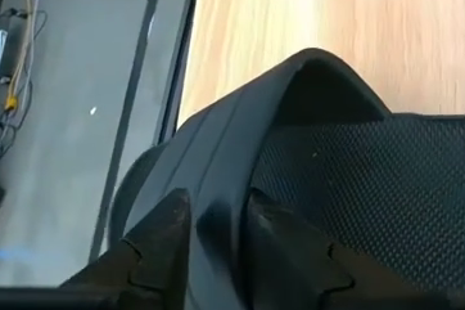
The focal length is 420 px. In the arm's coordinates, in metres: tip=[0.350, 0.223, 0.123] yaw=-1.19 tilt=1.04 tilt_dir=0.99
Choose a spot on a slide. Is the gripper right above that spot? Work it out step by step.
Slide: at (221, 174)
Going straight down, the gripper lands at: (356, 247)
Offset right in the image: about 0.007 m (measured in the arm's xy plane; from this camera angle, the point appears left of the landing spot)
Offset up in the image: about 0.006 m
Image right, in the arm's axes = (cos(yaw), sin(yaw)) = (cos(-1.19), sin(-1.19)) = (0.372, -0.928)
Image up, in the arm's axes = (-sin(yaw), cos(yaw)) = (0.928, 0.372)
Move = offset right * image right + offset up * image up = 0.007 * (0.372, -0.928) + 0.006 * (0.928, 0.372) = (0.008, -0.004) m
Target = tip + move = (0.350, 0.223) + (0.008, -0.004) = (0.358, 0.219) m
Distance to move = sqrt(0.008^2 + (-0.004)^2) = 0.009 m
Lined up (within 0.02 m)? 0.009 < 0.02, so yes
